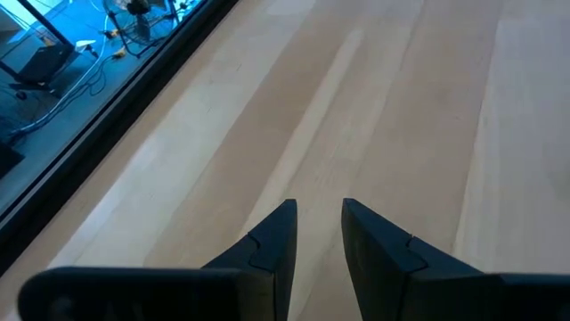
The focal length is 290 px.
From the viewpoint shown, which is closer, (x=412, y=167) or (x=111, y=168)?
(x=412, y=167)

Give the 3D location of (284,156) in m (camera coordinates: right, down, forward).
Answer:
(-0.002, -0.004, 0.171)

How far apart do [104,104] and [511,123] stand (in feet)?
0.915

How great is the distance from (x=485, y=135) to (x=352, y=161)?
0.065 metres

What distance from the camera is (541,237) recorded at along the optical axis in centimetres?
10.9

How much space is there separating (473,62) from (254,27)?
192mm

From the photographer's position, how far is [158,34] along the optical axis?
7.704ft

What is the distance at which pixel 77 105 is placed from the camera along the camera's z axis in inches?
89.85

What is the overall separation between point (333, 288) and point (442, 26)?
0.186 m

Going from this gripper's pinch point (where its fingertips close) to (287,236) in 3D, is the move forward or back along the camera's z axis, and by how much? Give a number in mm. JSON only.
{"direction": "back", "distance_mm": 32}

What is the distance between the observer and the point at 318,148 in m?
0.167

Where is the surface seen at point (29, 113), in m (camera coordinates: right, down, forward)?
(-2.184, -0.422, 2.419)

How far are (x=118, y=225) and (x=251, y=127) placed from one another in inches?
4.11

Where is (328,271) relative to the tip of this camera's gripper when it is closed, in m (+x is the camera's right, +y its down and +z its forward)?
(0.008, 0.028, 0.016)

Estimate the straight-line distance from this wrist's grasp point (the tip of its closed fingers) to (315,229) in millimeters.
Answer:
32

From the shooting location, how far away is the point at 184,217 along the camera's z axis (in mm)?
168

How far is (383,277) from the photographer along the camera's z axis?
6.6 centimetres

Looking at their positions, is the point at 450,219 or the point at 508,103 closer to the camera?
the point at 450,219

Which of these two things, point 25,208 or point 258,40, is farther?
point 258,40

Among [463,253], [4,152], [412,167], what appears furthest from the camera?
[4,152]

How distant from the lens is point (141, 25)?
7.416 ft

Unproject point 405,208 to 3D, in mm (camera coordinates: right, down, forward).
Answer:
(54, 20, 131)

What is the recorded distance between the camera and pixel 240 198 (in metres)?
0.163

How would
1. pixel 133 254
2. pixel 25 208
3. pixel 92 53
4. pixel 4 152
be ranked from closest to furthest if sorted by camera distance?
pixel 133 254 < pixel 25 208 < pixel 4 152 < pixel 92 53

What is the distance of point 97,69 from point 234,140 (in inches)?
118.21

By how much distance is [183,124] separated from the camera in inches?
8.65

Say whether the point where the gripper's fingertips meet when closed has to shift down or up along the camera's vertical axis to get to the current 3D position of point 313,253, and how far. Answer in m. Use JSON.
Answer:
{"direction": "down", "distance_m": 0.022}
